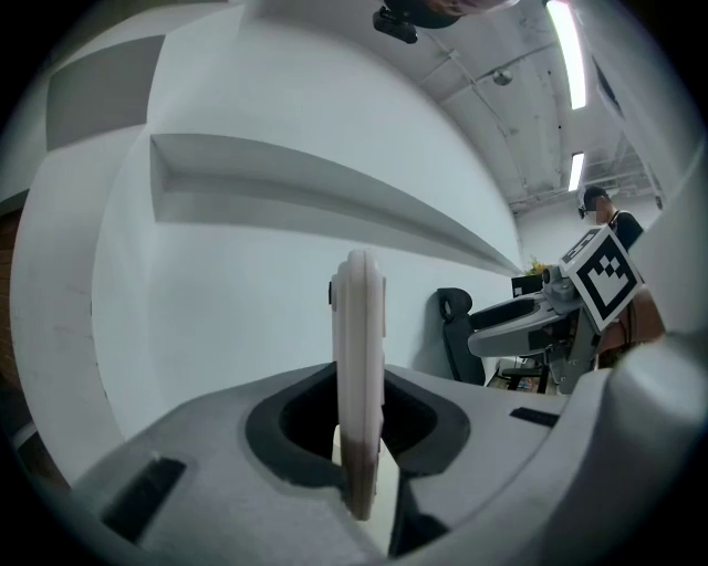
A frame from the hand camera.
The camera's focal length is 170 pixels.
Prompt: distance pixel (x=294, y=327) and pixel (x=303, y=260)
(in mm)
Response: 197 mm

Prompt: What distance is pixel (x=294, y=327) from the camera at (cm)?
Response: 44.7 cm

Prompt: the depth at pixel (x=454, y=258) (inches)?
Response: 39.4 in

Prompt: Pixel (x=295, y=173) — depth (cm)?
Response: 40.5 cm

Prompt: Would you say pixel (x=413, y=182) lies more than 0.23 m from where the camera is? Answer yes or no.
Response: Yes

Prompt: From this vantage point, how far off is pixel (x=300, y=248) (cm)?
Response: 47.8 cm

